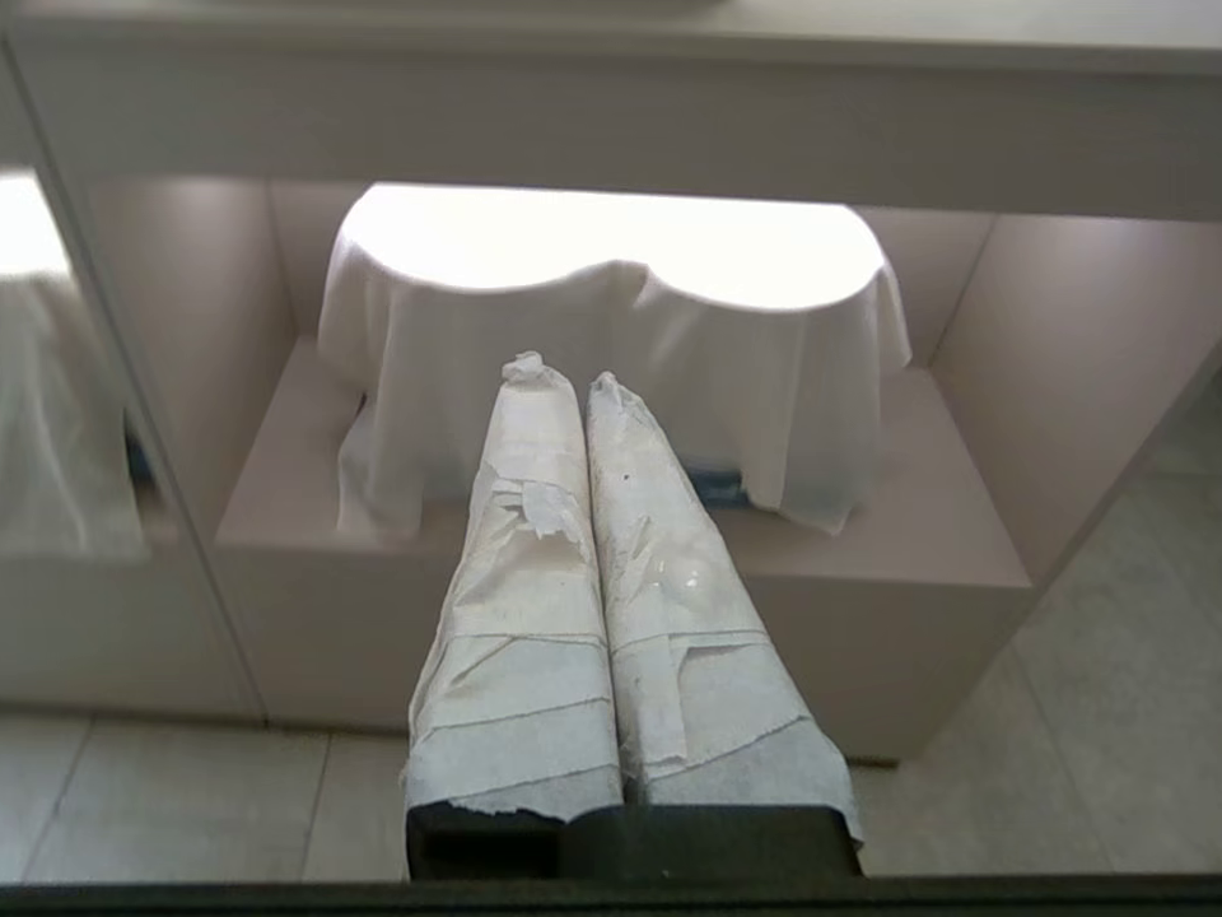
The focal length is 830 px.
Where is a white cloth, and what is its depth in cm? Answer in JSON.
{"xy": [717, 297], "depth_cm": 71.2}
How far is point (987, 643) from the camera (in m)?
0.882
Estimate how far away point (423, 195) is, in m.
0.803
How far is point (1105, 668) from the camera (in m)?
1.215
